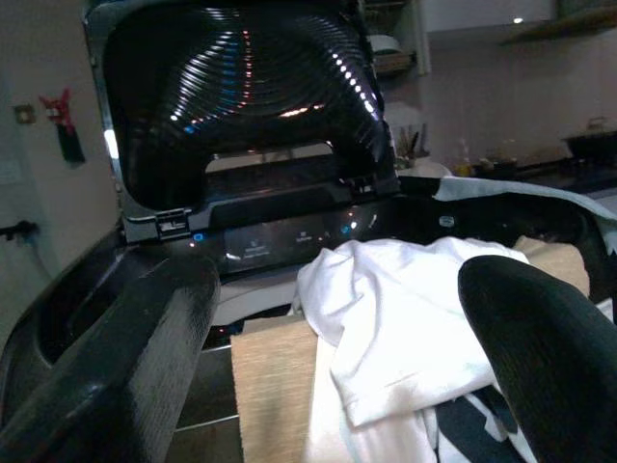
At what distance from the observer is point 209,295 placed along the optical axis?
0.097 m

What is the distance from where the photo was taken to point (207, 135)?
569 mm

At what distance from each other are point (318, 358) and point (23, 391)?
7.59 inches

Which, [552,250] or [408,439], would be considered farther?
[552,250]

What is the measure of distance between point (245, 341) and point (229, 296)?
0.456 m

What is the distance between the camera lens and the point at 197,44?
574 mm

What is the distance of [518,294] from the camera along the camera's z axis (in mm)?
80

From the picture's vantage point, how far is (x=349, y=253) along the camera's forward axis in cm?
31.8

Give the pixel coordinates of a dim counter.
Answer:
(540, 169)

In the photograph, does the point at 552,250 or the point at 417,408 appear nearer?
the point at 417,408

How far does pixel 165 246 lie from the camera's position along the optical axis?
24.02 inches

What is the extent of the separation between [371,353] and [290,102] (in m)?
0.450

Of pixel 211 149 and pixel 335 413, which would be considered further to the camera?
pixel 211 149

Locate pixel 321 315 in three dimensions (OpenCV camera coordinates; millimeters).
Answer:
(7, 58, 273)

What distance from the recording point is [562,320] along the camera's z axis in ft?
0.221

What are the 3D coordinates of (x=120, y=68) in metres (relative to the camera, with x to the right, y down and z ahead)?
(-0.282, -0.241, 0.564)

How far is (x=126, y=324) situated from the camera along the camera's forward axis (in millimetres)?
66

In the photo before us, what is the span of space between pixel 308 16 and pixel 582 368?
693mm
